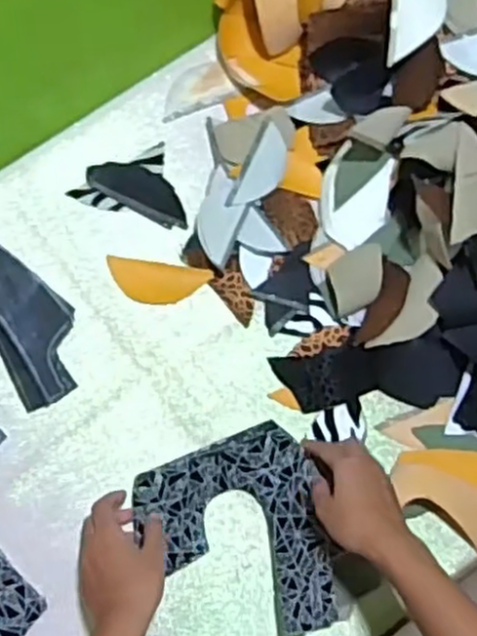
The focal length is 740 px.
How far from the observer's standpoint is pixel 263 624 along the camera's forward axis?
2.088 ft

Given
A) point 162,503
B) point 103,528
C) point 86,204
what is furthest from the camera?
point 86,204

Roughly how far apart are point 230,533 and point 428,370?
0.247m

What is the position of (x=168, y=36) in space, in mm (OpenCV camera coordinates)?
(-73, -280, 813)

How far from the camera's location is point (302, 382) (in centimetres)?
71.6

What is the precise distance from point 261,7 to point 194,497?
49.2cm

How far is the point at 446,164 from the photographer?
707 mm

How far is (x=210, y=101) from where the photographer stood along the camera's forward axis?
83.1 cm

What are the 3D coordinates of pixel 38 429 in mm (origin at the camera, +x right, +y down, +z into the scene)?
(-191, 108, 691)

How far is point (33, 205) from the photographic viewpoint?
0.774m

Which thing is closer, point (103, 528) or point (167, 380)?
point (103, 528)

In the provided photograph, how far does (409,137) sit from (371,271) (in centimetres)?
12.6

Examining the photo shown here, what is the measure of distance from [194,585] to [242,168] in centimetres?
41.4

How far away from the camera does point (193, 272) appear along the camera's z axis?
76.8cm

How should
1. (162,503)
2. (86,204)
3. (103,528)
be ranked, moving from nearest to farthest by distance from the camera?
(103,528) → (162,503) → (86,204)

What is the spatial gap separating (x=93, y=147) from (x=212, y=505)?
0.391 meters

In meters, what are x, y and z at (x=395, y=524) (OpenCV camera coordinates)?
(0.123, 0.163, 0.567)

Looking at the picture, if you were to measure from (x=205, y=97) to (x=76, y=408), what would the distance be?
0.361 m

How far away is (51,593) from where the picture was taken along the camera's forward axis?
63.5cm

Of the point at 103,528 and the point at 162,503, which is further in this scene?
the point at 162,503

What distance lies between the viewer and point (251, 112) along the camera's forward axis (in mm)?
829

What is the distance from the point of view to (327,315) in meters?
0.744
